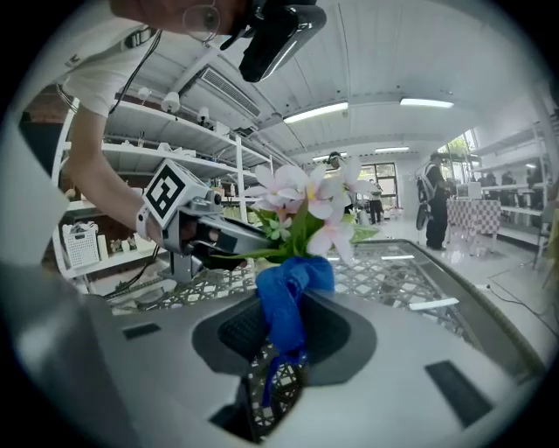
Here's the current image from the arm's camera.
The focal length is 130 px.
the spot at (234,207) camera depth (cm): 174.7
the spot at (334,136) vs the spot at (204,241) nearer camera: spot at (204,241)
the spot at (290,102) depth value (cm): 206.9
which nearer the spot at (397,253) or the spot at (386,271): spot at (386,271)
